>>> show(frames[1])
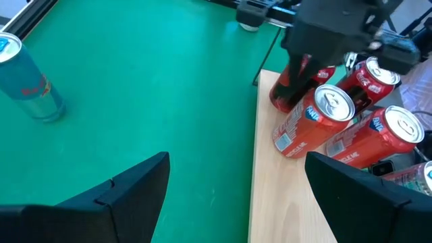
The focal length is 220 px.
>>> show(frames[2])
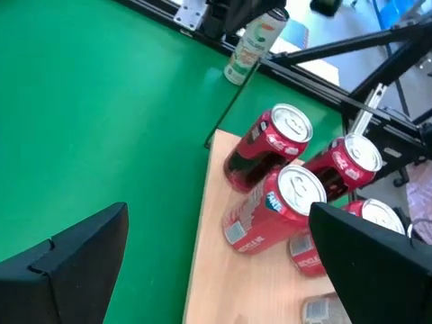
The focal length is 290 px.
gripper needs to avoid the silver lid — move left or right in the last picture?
left

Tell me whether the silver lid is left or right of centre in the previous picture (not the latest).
right

